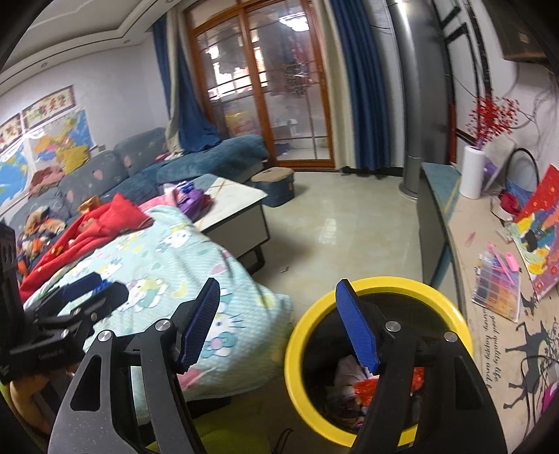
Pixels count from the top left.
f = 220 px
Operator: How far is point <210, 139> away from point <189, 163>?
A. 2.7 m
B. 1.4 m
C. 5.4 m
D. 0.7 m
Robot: D.
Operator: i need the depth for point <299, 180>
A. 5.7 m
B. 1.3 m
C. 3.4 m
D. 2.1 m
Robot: D.
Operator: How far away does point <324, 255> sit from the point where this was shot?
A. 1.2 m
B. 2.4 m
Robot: A.
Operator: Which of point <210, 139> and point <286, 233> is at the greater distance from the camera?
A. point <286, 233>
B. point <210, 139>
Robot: B.
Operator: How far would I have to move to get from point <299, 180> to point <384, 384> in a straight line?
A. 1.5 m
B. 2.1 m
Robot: B.
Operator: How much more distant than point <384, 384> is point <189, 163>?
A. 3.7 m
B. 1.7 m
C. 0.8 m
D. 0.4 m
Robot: B.
